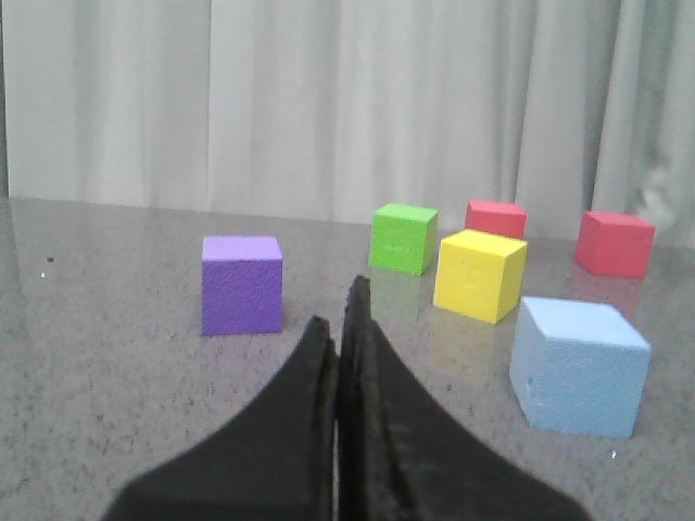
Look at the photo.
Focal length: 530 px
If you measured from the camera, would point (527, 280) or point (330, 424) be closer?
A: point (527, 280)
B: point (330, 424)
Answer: B: point (330, 424)
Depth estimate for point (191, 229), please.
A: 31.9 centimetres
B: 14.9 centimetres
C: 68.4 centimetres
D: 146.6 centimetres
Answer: C: 68.4 centimetres
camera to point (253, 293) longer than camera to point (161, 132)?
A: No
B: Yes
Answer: A: No
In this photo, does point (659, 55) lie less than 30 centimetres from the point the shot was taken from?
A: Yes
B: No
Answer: B: No
